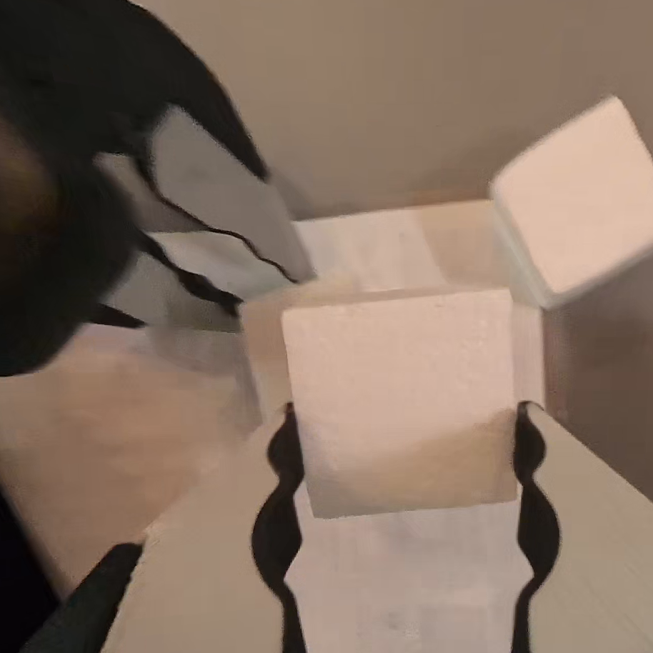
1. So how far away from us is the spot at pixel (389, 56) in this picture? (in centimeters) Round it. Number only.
28
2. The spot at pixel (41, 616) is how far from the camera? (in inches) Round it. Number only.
11
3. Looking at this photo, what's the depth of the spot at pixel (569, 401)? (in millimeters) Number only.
243
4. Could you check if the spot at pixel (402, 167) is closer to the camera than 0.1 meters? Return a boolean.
false
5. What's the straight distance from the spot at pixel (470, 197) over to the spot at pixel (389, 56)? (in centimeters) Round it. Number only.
7
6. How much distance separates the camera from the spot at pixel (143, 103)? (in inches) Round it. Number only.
8
